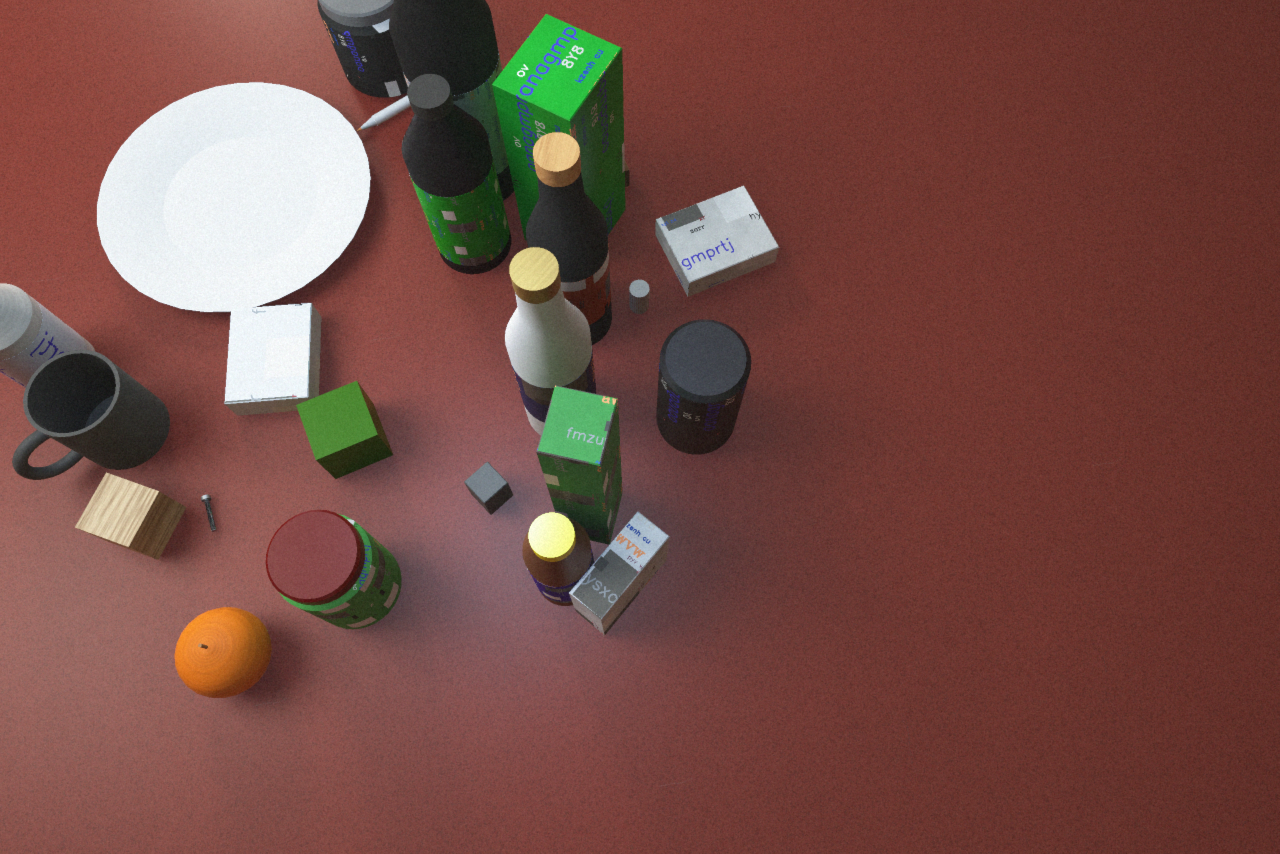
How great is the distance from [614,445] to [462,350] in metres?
0.250

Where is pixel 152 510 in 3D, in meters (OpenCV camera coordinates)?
(-0.371, 0.064, 0.704)

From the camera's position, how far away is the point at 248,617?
2.215 feet

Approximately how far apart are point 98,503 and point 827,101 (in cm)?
72.2

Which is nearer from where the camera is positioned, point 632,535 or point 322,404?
point 632,535

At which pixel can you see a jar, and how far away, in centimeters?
(333,569), 61.7 centimeters

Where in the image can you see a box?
(273, 358)

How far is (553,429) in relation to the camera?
55.3cm

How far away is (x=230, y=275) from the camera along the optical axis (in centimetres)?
81.2

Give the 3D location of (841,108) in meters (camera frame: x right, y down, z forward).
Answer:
(0.193, -0.305, 0.886)

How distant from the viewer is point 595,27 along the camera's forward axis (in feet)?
3.016

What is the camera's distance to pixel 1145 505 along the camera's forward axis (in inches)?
29.56

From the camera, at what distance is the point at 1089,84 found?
89.8cm

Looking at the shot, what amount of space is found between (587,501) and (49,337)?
1.496 feet

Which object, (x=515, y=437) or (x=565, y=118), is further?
(x=515, y=437)

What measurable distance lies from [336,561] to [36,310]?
33.2cm

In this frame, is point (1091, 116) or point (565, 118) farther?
point (1091, 116)

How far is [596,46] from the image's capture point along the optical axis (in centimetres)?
65.6

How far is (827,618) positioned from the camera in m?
0.718
